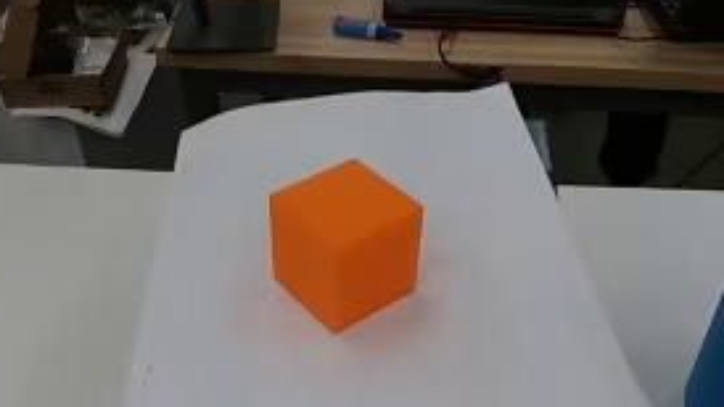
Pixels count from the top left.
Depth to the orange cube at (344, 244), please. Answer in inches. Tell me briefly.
Seen from the camera, the orange cube at (344, 244) lies at a depth of 13.3 in.

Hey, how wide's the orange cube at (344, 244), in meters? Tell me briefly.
Side to side, the width of the orange cube at (344, 244) is about 0.078 m.

